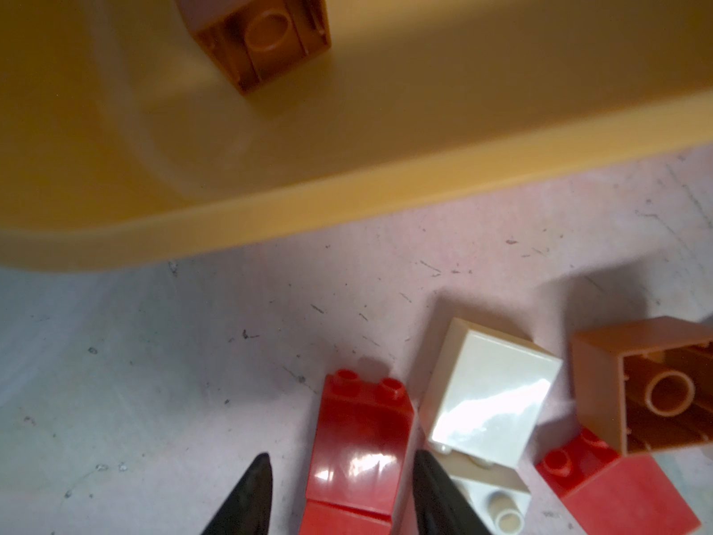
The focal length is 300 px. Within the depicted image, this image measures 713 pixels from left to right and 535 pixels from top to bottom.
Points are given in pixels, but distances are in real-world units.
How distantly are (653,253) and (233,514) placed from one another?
14.5cm

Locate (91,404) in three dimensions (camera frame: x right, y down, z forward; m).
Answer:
(-0.105, 0.050, 0.110)

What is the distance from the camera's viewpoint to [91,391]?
4.32 inches

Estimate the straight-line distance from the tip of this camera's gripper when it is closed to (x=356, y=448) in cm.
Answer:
0.8

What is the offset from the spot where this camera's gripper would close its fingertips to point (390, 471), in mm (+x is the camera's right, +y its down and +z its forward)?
(16, 10, 8)

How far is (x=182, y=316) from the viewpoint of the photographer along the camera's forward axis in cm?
10.7

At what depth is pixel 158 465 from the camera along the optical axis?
0.372ft

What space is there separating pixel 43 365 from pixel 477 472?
0.545ft

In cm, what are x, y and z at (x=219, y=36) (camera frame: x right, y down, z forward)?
(-3.3, -5.1, 7.3)

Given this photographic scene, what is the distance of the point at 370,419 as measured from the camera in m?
0.10

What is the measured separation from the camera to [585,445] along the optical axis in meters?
0.11

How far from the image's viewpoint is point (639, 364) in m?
0.09

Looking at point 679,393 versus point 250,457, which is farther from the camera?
point 250,457

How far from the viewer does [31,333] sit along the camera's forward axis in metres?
0.11

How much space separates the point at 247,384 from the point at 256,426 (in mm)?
16

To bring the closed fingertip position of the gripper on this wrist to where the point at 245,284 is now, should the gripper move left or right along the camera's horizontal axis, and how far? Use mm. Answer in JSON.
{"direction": "left", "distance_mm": 36}

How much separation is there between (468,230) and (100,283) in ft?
0.43

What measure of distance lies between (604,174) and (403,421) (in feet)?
0.33

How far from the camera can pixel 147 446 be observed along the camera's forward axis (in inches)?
4.43

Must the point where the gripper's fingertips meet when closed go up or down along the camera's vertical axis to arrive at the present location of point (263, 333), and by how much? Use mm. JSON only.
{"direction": "up", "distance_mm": 33}

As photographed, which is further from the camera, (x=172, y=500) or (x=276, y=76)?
(x=172, y=500)

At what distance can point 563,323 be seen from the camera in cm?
10.8

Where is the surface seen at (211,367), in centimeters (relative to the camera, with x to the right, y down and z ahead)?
(-5.5, 3.6, 10.9)

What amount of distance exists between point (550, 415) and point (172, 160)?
15.7 centimetres
